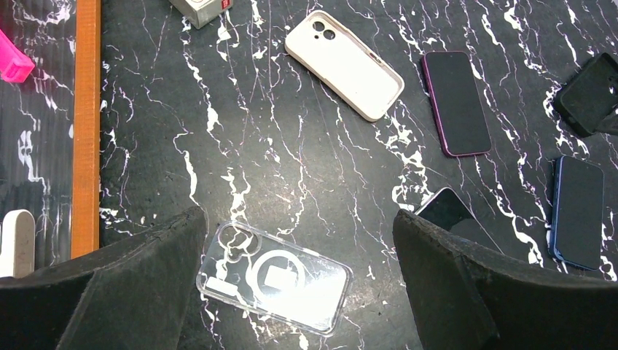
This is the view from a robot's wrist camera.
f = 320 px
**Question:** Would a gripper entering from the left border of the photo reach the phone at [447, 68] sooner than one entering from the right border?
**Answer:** no

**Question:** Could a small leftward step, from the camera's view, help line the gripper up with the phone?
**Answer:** no

